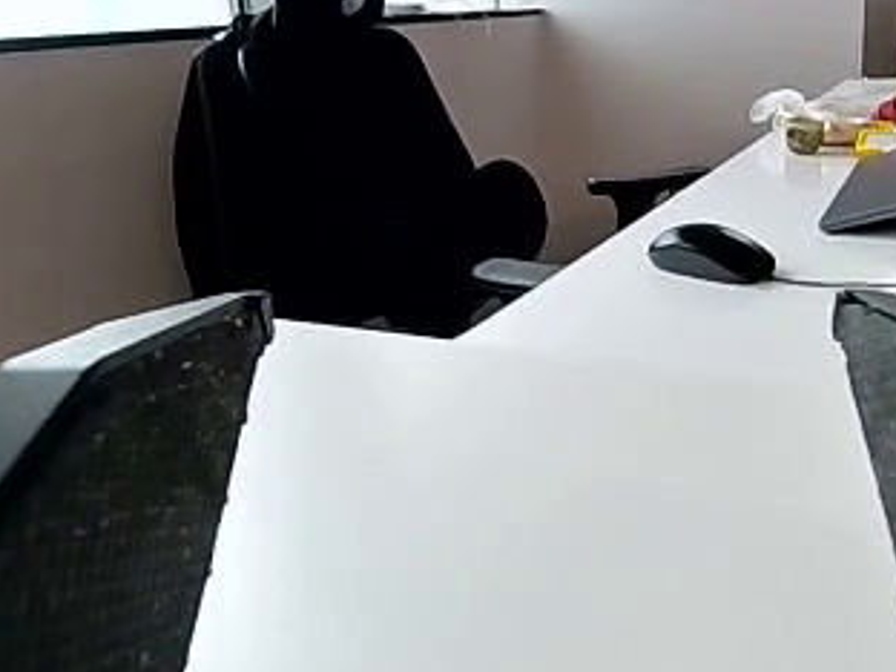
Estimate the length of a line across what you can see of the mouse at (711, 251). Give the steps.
Actual size ≈ 9.3 cm
Opposite edges: (654, 241), (772, 262)
Size in pixels = √((772 - 654)² + (262 - 241)²) = 120 px
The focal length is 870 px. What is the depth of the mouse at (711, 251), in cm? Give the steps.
Depth = focal length · actual size / size in pixels = 870 · 9.3 / 120 = 67.4 cm
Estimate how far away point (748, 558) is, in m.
0.334
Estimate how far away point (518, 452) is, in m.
0.426
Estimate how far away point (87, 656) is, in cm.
6.5
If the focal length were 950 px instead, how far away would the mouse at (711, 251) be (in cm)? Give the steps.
Depth = focal length · actual size / size in pixels = 950 · 9.3 / 120 = 73.6 cm
